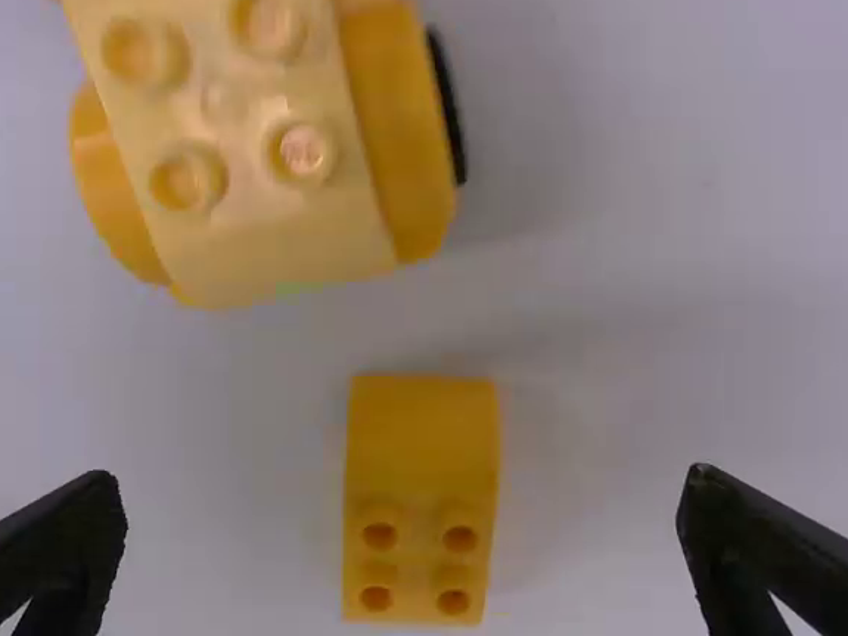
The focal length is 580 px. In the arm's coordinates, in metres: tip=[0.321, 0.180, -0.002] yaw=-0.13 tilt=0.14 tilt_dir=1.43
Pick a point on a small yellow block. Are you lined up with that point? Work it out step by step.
Small yellow block: at (424, 496)
Going straight down, the gripper lands at: (399, 448)
Gap right in the image: about 0.004 m
Gap up in the image: about -0.010 m
Image right, in the arm's axes = (cos(yaw), sin(yaw)) = (cos(-0.13), sin(-0.13)) = (0.992, -0.130)
Image up, in the arm's axes = (-sin(yaw), cos(yaw)) = (0.130, 0.992)
Move = gap right * image right + gap up * image up = 0.004 * (0.992, -0.130) + (-0.010) * (0.130, 0.992) = (0.003, -0.010) m
New position = tip + move = (0.321, 0.180) + (0.003, -0.010) = (0.324, 0.170) m
Length of the move = sqrt(0.003^2 + (-0.010)^2) = 0.010 m
Lined up (within 0.02 m)? 0.010 < 0.02, so yes
